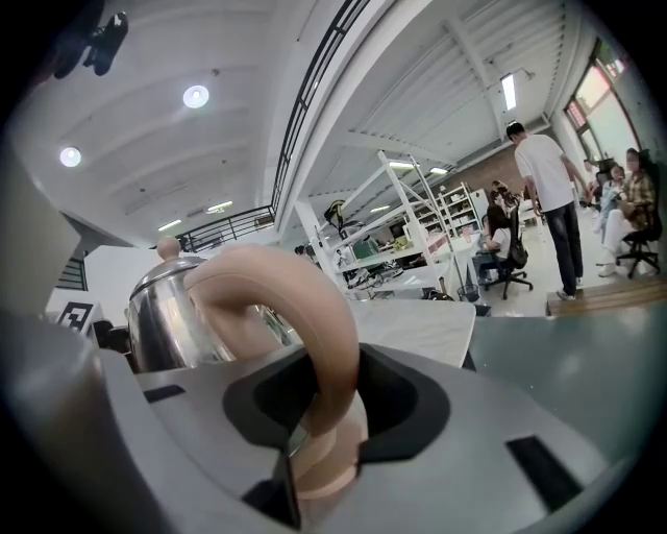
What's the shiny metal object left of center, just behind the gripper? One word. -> kettle
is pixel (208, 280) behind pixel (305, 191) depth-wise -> no
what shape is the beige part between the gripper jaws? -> A thick curved arch
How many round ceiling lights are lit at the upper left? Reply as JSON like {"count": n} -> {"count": 2}
